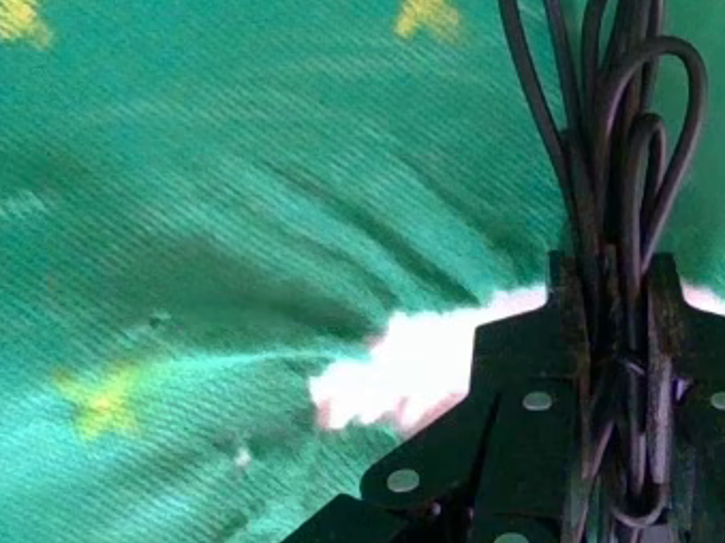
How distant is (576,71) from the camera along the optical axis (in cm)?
15.7

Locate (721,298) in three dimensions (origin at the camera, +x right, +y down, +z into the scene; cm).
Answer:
(6.5, 0.5, 16.2)

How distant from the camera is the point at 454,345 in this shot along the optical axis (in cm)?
16.4

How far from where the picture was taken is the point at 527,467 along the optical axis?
0.330ft

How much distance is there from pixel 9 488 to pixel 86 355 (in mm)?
25

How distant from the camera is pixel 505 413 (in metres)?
0.111

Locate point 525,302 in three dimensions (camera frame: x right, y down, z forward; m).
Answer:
(0.029, 0.005, 0.163)

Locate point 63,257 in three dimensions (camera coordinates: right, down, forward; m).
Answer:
(-0.048, -0.002, 0.166)

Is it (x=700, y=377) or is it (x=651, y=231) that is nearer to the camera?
(x=700, y=377)

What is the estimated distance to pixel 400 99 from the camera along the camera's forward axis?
0.161 meters

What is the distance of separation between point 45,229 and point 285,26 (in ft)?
0.169

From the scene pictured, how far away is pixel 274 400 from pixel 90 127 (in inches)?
2.14

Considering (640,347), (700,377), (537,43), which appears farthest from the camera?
(537,43)

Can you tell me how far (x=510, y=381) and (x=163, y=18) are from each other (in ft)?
0.285

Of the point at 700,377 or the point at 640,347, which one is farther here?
the point at 640,347

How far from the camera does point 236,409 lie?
16.6 cm

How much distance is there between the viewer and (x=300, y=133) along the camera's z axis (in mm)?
163

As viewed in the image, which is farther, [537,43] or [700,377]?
[537,43]

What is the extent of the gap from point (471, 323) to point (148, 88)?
66 millimetres

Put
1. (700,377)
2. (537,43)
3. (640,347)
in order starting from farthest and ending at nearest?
(537,43) > (640,347) > (700,377)

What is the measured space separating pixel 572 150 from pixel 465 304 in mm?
33

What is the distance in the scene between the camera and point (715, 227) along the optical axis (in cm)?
16.1

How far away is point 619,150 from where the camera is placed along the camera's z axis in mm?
143
